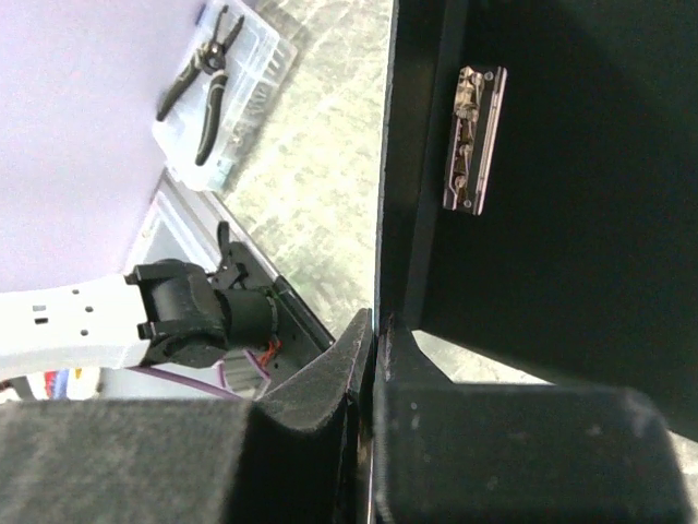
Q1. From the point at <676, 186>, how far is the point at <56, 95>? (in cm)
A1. 60.8

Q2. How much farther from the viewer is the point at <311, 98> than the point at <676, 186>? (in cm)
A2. 24.2

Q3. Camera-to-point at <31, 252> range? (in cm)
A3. 64.9

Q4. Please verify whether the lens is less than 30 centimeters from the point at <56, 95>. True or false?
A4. False

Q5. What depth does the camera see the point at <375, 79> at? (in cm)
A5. 45.2

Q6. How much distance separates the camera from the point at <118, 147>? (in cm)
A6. 63.0

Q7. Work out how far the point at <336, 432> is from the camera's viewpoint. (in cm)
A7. 5.4

